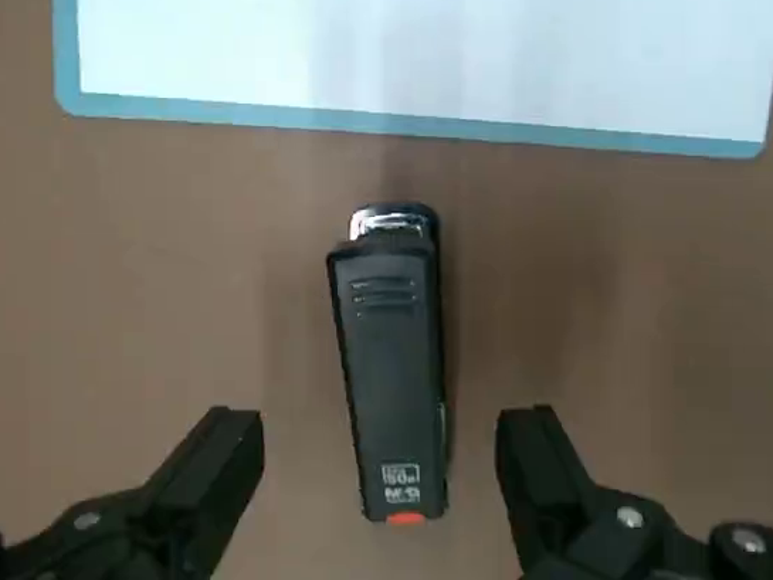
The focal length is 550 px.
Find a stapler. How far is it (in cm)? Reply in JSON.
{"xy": [389, 360], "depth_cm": 17.6}
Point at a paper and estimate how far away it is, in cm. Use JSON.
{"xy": [430, 14], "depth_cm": 23.1}
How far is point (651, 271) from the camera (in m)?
0.249
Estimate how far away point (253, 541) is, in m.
0.267
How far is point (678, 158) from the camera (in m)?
0.241
